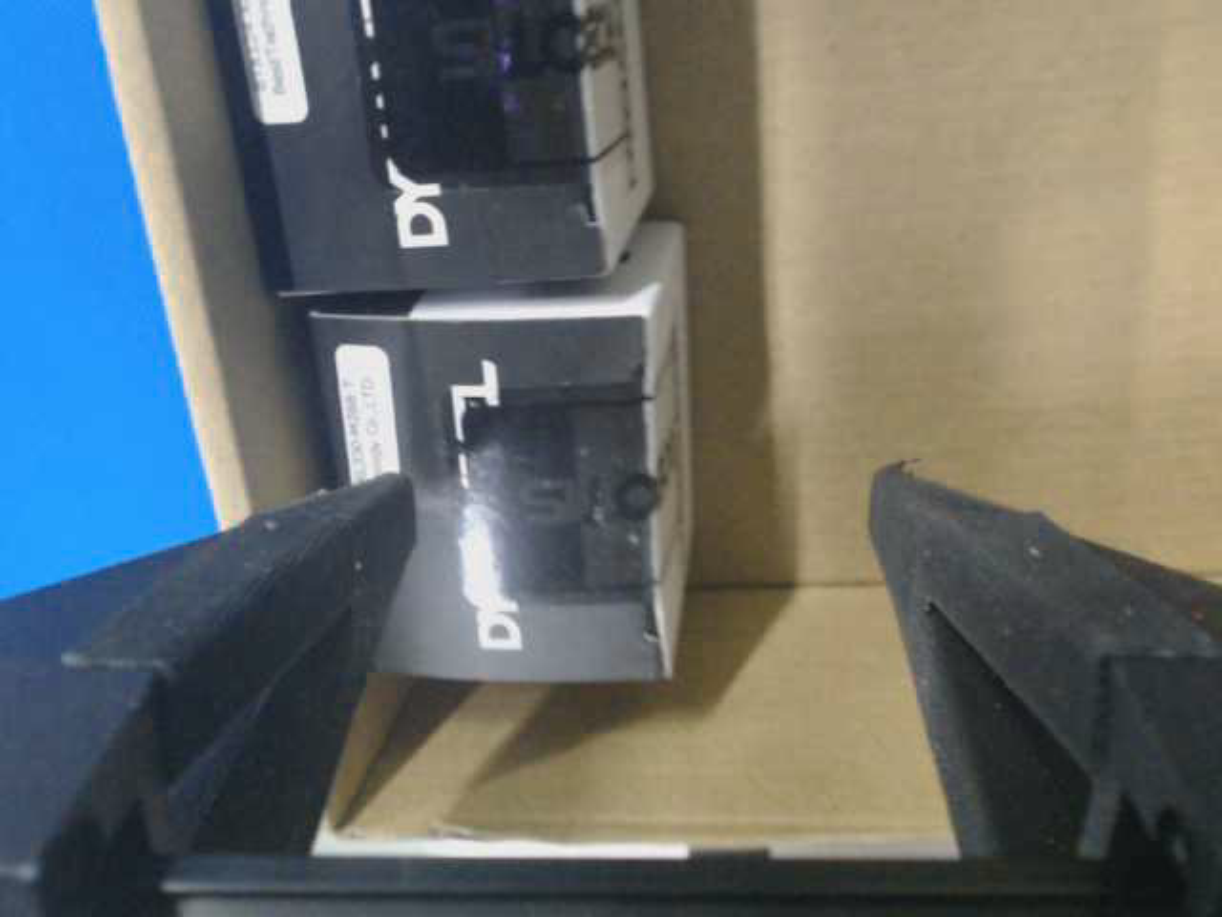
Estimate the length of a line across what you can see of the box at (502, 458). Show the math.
Actual size ≈ 5.9 cm
Opposite edges: (498, 293), (508, 679)
Apparent size = √((508 - 498)² + (679 - 293)²) = 386 px
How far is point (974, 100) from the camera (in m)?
0.196
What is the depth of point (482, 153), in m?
0.157
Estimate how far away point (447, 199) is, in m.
0.160
